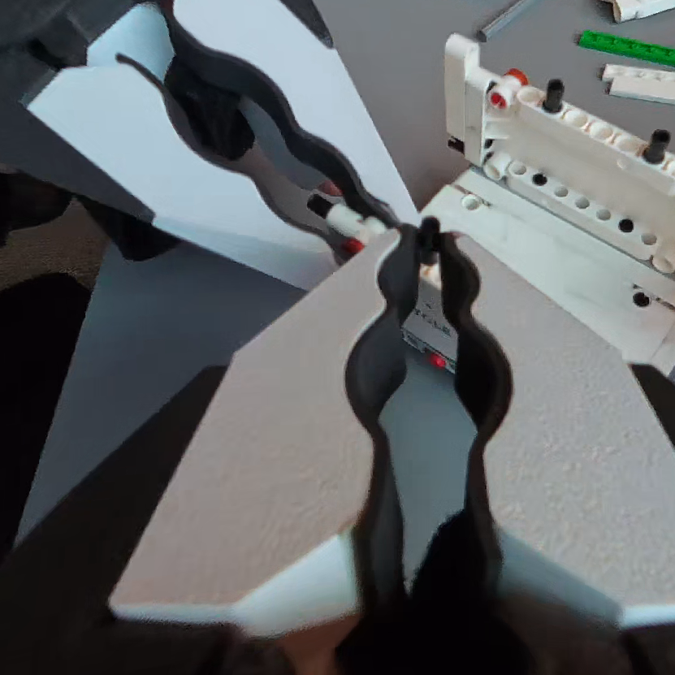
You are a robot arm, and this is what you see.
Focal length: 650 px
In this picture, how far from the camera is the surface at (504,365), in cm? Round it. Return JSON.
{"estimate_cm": 9}
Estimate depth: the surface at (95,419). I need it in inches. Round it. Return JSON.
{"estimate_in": 9}
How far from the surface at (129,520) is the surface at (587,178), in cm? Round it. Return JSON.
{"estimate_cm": 16}
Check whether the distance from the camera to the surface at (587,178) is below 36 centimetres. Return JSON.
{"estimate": true}
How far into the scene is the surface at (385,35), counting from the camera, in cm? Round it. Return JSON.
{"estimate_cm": 30}
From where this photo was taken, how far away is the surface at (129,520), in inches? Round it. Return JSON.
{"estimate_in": 3}
